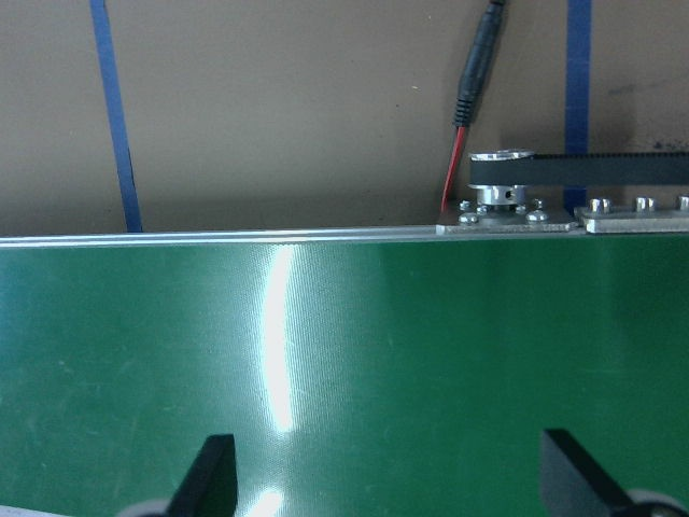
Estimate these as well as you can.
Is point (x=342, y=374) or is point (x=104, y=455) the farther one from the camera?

Of point (x=342, y=374) and point (x=104, y=455), the camera is farther from point (x=104, y=455).

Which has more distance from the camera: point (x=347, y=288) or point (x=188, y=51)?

Of point (x=188, y=51) and point (x=347, y=288), the more distant from the viewpoint is point (x=188, y=51).

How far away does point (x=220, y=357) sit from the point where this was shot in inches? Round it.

Looking through the camera, point (x=220, y=357) is about 9 in away.

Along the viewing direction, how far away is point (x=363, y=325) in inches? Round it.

The depth at point (x=363, y=325) is 8 in.

